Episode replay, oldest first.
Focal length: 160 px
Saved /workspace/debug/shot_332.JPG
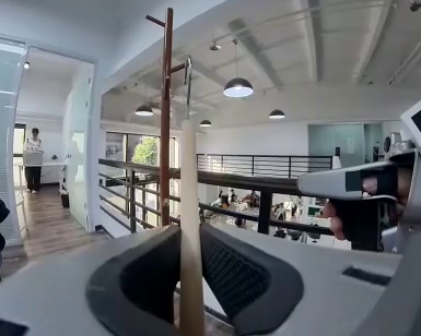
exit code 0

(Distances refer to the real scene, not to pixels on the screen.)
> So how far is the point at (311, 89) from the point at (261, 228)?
5.85 m.
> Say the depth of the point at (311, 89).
4.86 m.
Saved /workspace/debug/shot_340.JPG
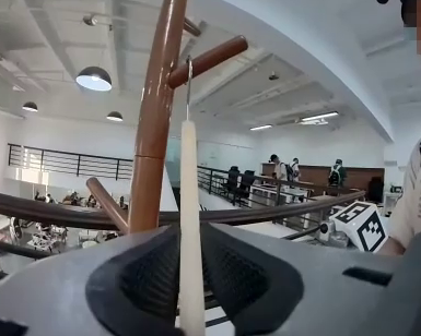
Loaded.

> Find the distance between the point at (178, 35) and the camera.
0.14 m.
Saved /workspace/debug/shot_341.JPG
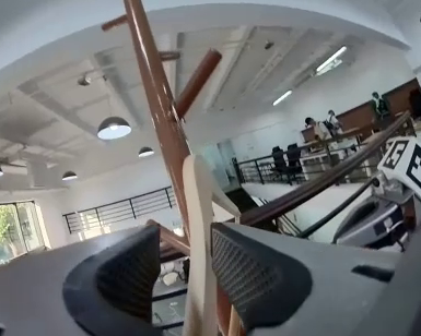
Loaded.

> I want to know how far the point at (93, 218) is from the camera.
4.84 m.
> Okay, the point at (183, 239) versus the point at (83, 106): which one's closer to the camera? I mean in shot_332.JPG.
The point at (183, 239).
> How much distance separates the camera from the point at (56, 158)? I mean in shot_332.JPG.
2.77 m.
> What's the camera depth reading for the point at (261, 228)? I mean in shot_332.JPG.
0.89 m.
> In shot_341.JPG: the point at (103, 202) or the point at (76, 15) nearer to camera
The point at (76, 15).
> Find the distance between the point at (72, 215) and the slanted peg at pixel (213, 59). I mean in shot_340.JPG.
0.80 m.
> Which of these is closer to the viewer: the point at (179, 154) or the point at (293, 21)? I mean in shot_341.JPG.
The point at (179, 154).
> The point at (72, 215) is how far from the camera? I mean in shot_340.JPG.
0.56 m.
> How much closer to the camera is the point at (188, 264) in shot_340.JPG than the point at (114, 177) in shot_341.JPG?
5.08 m.
